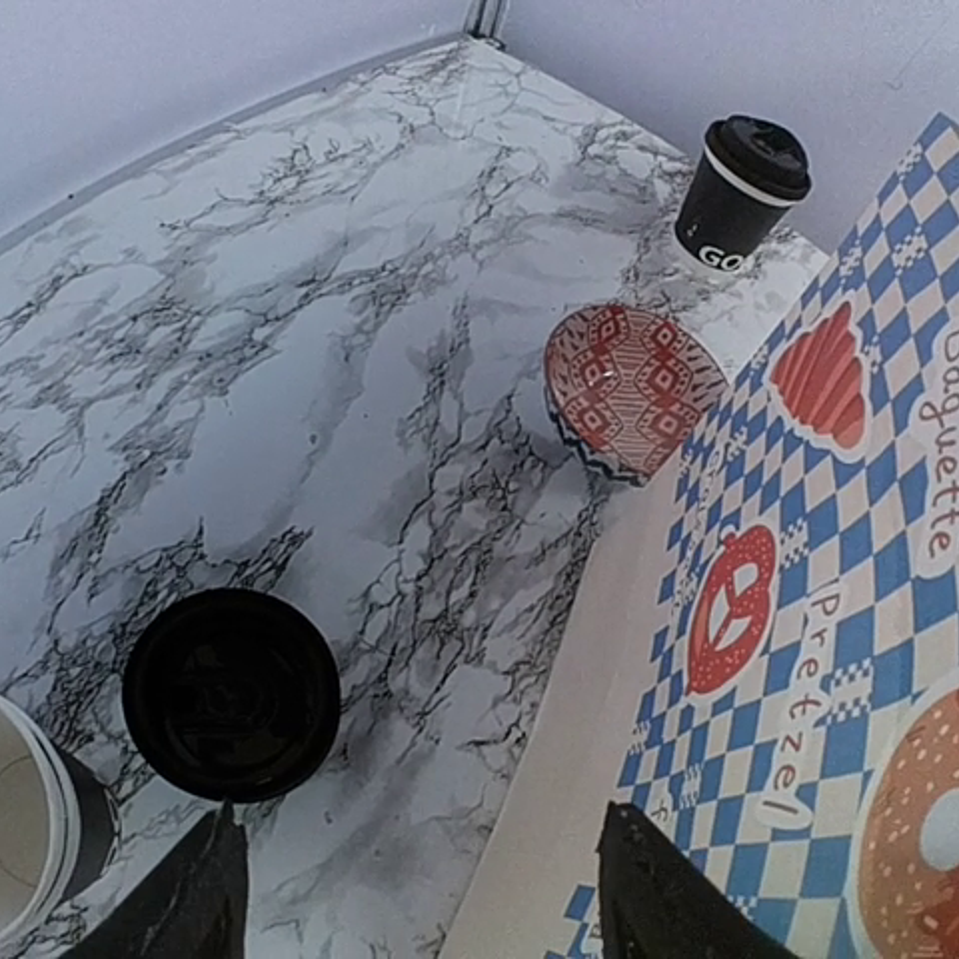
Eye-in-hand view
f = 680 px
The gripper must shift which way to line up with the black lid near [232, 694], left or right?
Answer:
Hmm, left.
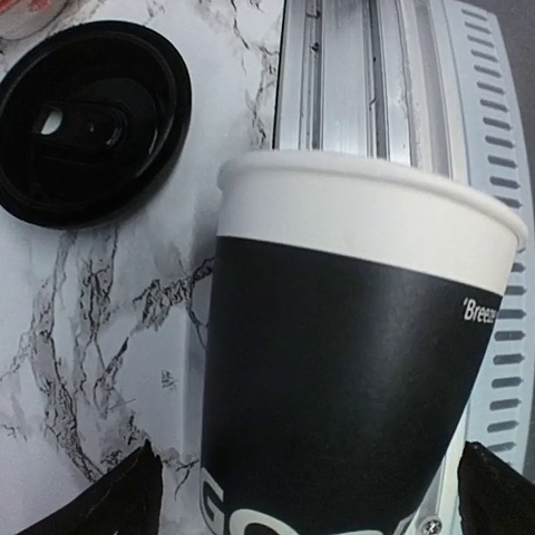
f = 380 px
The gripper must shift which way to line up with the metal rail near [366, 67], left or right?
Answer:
Hmm, right.
